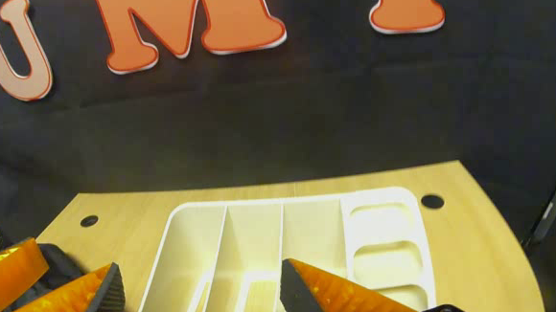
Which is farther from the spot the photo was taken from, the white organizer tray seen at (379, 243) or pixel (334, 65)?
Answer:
pixel (334, 65)
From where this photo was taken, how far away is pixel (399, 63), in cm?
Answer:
53.5 centimeters
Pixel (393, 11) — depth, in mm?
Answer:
466 millimeters
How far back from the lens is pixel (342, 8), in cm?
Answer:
46.7 centimeters
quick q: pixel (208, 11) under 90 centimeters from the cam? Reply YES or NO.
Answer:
YES
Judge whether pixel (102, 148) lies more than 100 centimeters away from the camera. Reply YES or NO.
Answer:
NO
